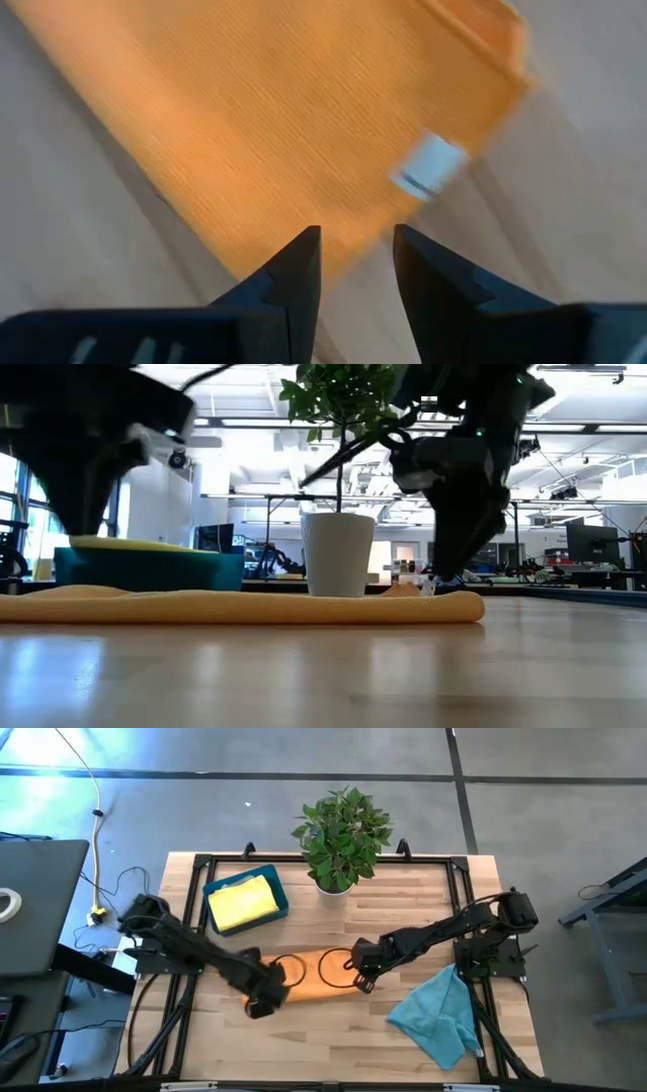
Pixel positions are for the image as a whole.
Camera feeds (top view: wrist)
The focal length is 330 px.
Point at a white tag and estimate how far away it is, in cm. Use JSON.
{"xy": [430, 167], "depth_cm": 14.0}
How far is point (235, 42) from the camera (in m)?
0.15
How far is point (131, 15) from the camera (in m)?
0.16
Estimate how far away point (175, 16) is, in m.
0.15
